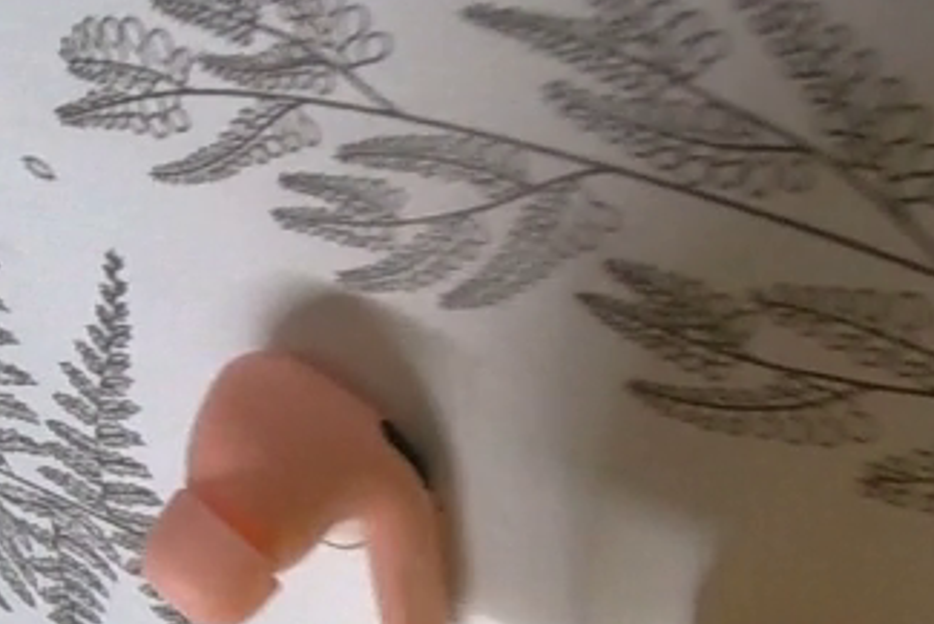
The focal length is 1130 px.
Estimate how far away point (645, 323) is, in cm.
8.3
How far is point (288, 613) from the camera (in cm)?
11.3
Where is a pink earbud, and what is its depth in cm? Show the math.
Pixel: (294, 455)
Edge pixels: (189, 482), (438, 525)
Span in the image = sqrt((438 - 189)**2 + (525 - 482)**2) = 253 px
Physical span ~ 2.1 cm
Depth = focal length * physical span / span in the image = 1130 * 2.1 / 253 = 9.4 cm
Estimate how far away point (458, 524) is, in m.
0.099
